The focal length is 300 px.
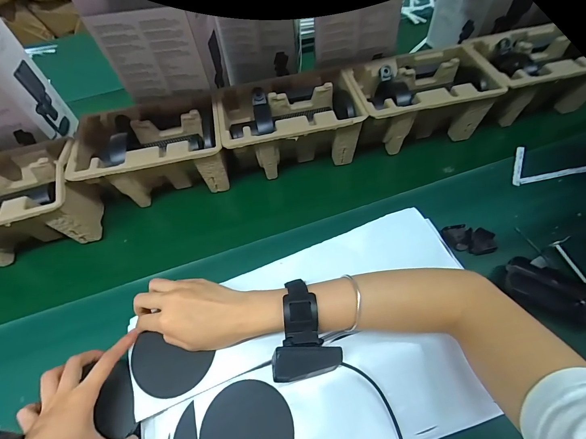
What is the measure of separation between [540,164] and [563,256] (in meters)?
0.169

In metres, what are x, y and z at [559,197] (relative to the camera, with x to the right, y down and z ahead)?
(0.409, -0.034, 0.462)

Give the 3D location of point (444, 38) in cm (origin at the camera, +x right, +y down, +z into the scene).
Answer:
(34.7, -41.4, 68.9)

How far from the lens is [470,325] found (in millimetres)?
289

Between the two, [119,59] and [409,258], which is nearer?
[409,258]

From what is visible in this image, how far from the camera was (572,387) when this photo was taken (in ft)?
0.652

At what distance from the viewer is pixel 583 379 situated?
19.9 centimetres

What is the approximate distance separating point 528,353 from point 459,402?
9.1 cm

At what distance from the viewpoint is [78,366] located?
0.329m

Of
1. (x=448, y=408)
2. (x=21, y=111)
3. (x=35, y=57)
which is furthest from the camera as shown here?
(x=35, y=57)

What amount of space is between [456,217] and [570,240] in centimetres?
13.9

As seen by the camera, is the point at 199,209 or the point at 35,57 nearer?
the point at 199,209

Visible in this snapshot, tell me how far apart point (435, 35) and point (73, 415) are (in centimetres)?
93.5

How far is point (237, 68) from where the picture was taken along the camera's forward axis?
2.019 ft

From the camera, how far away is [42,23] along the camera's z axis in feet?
4.219

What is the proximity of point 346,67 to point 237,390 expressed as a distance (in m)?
0.518

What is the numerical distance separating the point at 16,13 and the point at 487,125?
177.1cm

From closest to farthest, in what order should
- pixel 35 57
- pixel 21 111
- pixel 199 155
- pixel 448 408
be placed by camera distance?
pixel 448 408 → pixel 199 155 → pixel 21 111 → pixel 35 57

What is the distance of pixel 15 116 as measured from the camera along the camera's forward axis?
49.1 centimetres

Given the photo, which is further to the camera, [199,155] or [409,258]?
[199,155]

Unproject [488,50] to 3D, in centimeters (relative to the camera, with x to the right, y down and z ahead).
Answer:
(35.8, -30.8, 54.9)

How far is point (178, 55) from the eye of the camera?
0.474m

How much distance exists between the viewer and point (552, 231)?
0.435 m
